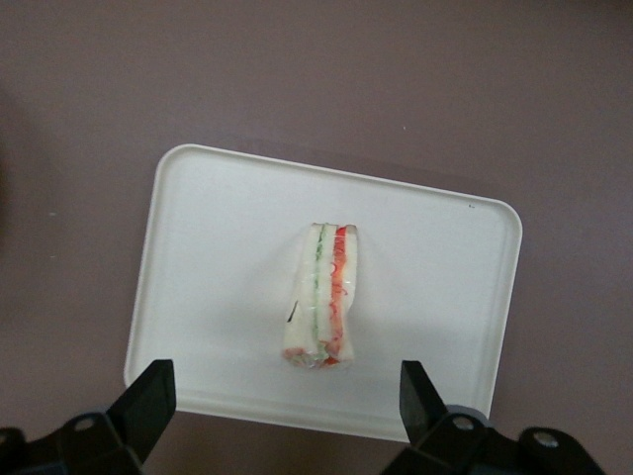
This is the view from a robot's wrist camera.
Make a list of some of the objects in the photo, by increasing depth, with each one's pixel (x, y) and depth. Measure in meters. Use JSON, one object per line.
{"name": "wrapped sandwich", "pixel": [316, 334], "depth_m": 0.303}
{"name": "white tray", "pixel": [226, 232], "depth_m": 0.385}

